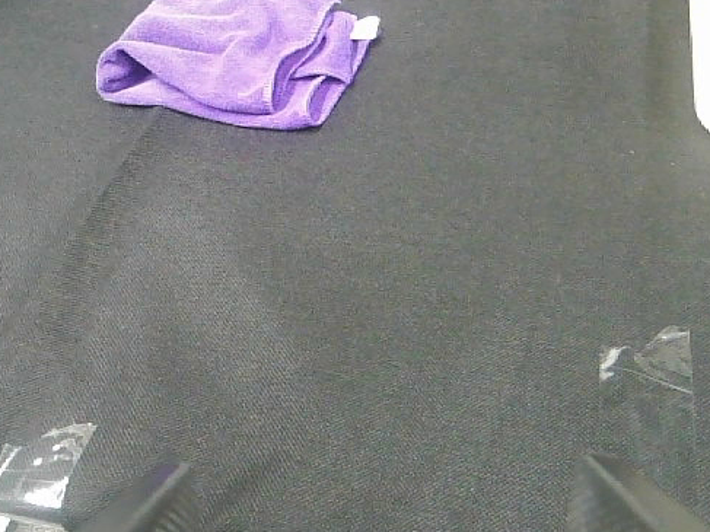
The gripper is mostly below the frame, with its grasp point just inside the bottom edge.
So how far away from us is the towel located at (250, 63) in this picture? 0.502 meters
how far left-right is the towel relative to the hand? 0.078 meters left
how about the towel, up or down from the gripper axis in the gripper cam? Up
